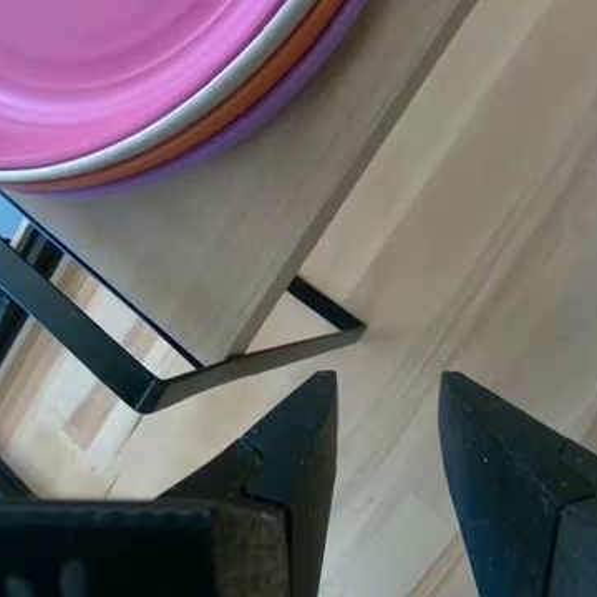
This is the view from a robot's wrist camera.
The sideways and vertical offset from the gripper's axis to the pink plate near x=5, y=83 is 0.101 meters to the left and 0.062 meters up.
For the fingertips to be even with the pink plate, the arm must advance 0.056 meters.
